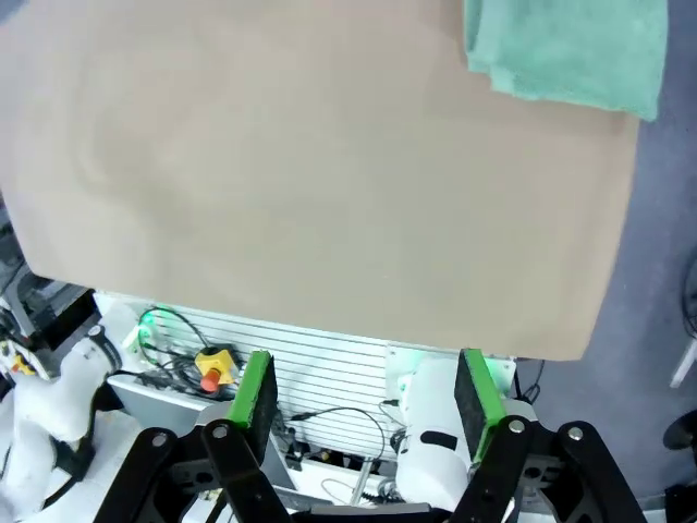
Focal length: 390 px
- which farther pixel (384, 295) vs pixel (315, 499): Pixel (315, 499).
- which nearer pixel (83, 375) vs pixel (377, 165): Pixel (377, 165).
- pixel (93, 197) or pixel (144, 47) nearer camera: Pixel (144, 47).
